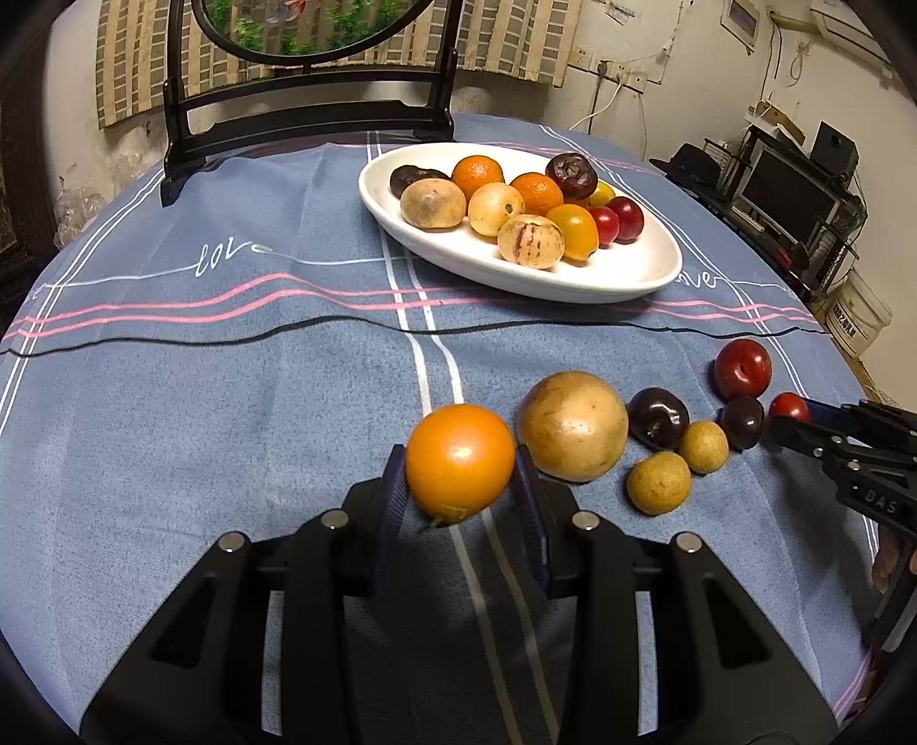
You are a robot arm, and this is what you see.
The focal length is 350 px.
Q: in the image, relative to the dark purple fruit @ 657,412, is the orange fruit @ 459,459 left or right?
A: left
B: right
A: A
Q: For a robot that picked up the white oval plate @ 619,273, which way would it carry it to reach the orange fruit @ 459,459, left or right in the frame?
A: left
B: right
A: A
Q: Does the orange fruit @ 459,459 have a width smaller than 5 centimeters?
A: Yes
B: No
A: A
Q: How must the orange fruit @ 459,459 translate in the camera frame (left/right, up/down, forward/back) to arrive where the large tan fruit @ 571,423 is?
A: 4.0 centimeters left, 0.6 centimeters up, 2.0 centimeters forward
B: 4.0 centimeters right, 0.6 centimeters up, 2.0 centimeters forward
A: B
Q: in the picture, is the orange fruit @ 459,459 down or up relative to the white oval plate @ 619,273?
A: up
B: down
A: B
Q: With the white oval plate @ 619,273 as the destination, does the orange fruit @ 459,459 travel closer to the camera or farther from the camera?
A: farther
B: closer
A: A
